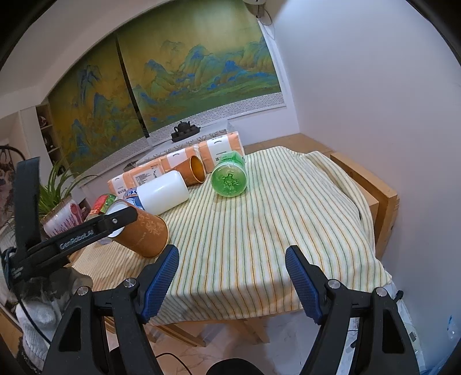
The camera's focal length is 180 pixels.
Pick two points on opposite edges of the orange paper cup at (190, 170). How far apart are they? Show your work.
Physical size ≈ 6.4 cm
Edges: (184, 161), (198, 183)
Size in the image = sqrt((198 - 184)^2 + (183 - 161)^2) = 26 px
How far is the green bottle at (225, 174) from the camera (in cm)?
32.3
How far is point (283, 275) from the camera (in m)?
0.167
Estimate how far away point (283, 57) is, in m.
1.260
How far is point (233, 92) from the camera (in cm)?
151.9
